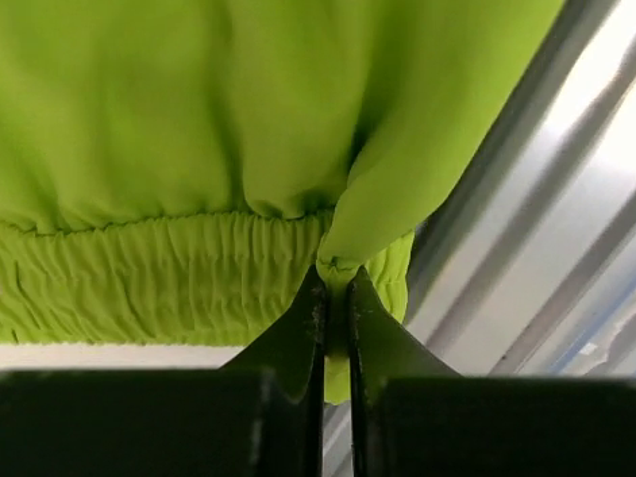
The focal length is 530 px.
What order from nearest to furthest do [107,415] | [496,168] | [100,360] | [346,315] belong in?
[107,415] < [346,315] < [496,168] < [100,360]

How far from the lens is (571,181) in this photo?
146 mm

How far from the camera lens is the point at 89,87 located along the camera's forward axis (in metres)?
0.143

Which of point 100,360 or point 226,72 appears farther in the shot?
point 100,360

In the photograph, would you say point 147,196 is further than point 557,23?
Yes

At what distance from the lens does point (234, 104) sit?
14.3 cm

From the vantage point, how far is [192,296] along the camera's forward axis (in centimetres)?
16.1

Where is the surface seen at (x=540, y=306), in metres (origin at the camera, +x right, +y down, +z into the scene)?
(0.075, 0.023, 0.171)

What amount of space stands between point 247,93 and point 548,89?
0.267 ft

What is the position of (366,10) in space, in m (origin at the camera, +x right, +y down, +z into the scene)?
(0.012, -0.058, 0.127)

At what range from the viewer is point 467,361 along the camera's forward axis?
186 mm

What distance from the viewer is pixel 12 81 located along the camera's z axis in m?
0.142

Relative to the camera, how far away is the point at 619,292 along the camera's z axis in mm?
165

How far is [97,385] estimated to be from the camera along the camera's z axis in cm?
3.3

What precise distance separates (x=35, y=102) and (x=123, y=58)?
0.028 m

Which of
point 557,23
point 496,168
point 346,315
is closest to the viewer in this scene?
point 346,315

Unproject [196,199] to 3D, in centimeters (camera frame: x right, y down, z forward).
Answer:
(-3.6, -1.2, 15.5)

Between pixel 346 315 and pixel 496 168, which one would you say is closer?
pixel 346 315

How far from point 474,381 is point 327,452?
0.173 feet

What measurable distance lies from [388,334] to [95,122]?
4.13 inches

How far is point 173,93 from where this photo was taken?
143mm

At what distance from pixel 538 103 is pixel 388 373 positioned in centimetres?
9.5
